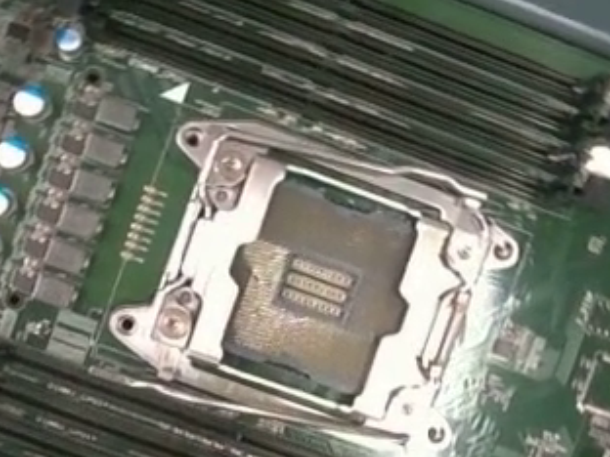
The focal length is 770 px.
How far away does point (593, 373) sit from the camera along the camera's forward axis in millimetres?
235

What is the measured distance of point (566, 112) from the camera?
0.769 ft

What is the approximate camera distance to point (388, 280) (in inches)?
8.85

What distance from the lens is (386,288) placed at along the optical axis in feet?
0.737

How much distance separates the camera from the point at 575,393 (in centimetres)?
23.4

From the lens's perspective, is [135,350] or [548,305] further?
[548,305]

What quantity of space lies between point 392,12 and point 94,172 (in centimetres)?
9.6

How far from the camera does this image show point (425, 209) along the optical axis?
22.9 cm

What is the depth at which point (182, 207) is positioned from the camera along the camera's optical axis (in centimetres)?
22.0

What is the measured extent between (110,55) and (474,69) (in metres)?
0.105

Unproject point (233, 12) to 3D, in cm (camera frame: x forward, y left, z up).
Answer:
(22.5, 2.1, 6.1)

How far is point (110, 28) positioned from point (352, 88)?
0.070 m

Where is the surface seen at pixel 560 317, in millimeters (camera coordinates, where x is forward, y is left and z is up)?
(235, -74, -27)

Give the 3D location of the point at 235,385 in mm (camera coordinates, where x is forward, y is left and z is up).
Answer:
(218, 20, -45)

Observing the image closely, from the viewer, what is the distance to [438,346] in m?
0.224

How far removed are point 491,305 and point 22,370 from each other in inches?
5.38

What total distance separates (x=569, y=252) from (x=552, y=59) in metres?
0.056

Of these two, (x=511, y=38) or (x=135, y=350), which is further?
(x=511, y=38)

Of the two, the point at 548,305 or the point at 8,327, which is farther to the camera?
the point at 548,305

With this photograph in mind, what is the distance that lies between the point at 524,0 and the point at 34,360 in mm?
170

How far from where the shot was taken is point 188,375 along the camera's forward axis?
0.708ft
